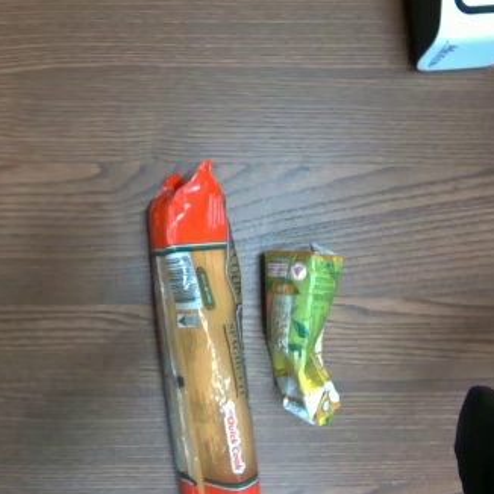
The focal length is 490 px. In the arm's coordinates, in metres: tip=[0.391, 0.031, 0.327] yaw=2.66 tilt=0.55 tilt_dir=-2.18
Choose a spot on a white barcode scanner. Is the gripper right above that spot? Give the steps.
White barcode scanner: pixel (476, 11)
Going straight down, the gripper lands at: (160, 315)
Offset right in the image ≈ 0.250 m
Offset up in the image ≈ 0.248 m
Image right, in the arm's axes = (cos(yaw), sin(yaw)) = (cos(2.66), sin(2.66)) = (-0.886, 0.463)
Image up, in the arm's axes = (-sin(yaw), cos(yaw)) = (-0.463, -0.886)
Move = offset right * image right + offset up * image up = 0.250 * (-0.886, 0.463) + 0.248 * (-0.463, -0.886) = (-0.336, -0.104) m
New position = tip + move = (0.391, 0.031) + (-0.336, -0.104) = (0.055, -0.073) m
Length of the move = sqrt((-0.336)^2 + (-0.104)^2) = 0.352 m
Lined up (within 0.02 m)? 0.352 >= 0.02, so no
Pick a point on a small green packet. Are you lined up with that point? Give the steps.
Small green packet: pixel (303, 273)
Going straight down, the gripper lands at: (160, 315)
Offset right in the image ≈ 0.109 m
Offset up in the image ≈ 0.034 m
Image right, in the arm's axes = (cos(yaw), sin(yaw)) = (cos(2.66), sin(2.66)) = (-0.886, 0.463)
Image up, in the arm's axes = (-sin(yaw), cos(yaw)) = (-0.463, -0.886)
Move = offset right * image right + offset up * image up = 0.109 * (-0.886, 0.463) + 0.034 * (-0.463, -0.886) = (-0.112, 0.020) m
New position = tip + move = (0.391, 0.031) + (-0.112, 0.020) = (0.279, 0.051) m
Length of the move = sqrt((-0.112)^2 + 0.020^2) = 0.114 m
Lined up (within 0.02 m)? 0.114 >= 0.02, so no
